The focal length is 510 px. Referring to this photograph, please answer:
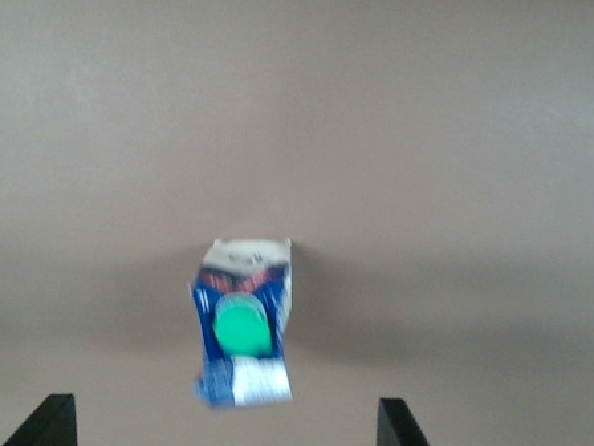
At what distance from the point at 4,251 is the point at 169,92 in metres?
0.230

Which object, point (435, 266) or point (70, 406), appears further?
point (435, 266)

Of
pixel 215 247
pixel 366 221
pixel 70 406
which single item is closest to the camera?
pixel 70 406

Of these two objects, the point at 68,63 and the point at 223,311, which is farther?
the point at 68,63

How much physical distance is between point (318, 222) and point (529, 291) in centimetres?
21.1

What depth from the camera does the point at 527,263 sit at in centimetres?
49.5

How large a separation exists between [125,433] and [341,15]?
463 mm

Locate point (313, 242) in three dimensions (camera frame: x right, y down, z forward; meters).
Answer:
(0.015, 0.018, 0.493)

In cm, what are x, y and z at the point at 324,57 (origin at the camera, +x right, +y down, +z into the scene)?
(2.4, -15.1, 47.2)

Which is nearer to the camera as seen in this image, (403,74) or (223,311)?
(223,311)

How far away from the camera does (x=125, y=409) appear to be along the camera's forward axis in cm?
51.5

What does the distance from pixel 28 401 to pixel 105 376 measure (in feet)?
0.292

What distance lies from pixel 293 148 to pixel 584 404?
37.6 centimetres

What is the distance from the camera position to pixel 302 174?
485 mm

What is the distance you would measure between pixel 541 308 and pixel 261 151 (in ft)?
1.000

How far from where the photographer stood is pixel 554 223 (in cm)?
49.1

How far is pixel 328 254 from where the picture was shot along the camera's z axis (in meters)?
0.495

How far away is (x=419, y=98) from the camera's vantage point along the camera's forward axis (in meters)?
0.477

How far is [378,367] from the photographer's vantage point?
0.508 metres

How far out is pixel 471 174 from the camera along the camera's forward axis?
0.485 meters

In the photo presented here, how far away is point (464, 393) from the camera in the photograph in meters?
0.511

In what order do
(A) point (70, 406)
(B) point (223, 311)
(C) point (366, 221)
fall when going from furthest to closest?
(C) point (366, 221) → (B) point (223, 311) → (A) point (70, 406)

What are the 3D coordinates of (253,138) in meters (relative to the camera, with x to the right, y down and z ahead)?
(-0.041, -0.079, 0.481)
